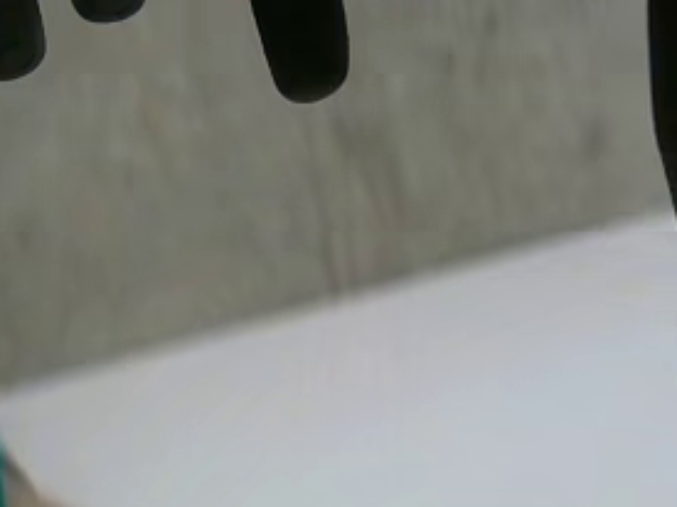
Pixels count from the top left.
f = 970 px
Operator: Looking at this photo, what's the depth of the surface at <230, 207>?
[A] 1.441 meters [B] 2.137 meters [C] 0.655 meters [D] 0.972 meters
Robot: [C]
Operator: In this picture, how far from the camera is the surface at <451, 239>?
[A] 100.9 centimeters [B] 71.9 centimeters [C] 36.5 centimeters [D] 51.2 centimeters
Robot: [B]
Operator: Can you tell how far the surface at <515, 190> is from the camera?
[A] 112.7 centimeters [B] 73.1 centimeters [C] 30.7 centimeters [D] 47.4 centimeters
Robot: [B]
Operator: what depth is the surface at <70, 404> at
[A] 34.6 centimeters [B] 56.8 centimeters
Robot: [B]
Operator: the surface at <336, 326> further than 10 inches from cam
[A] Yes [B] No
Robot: [A]
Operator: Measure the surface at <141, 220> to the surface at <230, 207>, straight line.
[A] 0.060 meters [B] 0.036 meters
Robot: [A]
